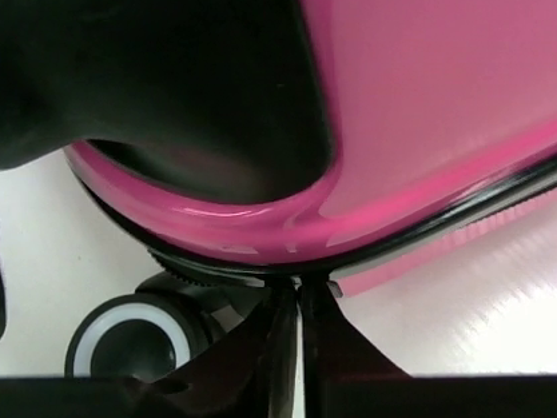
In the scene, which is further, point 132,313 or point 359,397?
point 132,313

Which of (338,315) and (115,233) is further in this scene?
(115,233)

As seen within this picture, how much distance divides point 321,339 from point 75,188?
0.24m

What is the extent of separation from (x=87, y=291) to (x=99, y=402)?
10.10 inches

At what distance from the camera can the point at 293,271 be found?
0.13 meters

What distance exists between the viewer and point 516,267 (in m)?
0.23

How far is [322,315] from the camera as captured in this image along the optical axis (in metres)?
0.11

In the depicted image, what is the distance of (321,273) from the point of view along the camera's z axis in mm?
132

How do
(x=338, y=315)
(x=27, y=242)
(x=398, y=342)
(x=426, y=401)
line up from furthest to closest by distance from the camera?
(x=27, y=242) > (x=398, y=342) > (x=338, y=315) > (x=426, y=401)

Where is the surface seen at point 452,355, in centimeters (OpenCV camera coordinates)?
(7.5, 6.3, 22.2)

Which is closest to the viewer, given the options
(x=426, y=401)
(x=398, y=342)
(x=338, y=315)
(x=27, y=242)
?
(x=426, y=401)

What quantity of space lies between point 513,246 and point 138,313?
17.1 cm

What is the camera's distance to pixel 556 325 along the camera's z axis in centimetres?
21.6

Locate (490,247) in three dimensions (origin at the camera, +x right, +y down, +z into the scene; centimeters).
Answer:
(9.7, 1.8, 23.4)

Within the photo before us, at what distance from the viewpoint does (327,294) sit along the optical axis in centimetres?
12.5

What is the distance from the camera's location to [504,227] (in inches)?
9.29

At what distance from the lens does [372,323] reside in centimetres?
23.4

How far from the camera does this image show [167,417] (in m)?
0.04

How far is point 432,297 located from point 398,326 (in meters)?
0.02

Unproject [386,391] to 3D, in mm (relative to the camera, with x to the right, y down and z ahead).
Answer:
(7, 12, 33)

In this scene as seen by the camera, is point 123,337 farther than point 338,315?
Yes

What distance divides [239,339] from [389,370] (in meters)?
0.03

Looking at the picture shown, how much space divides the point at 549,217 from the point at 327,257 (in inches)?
5.97
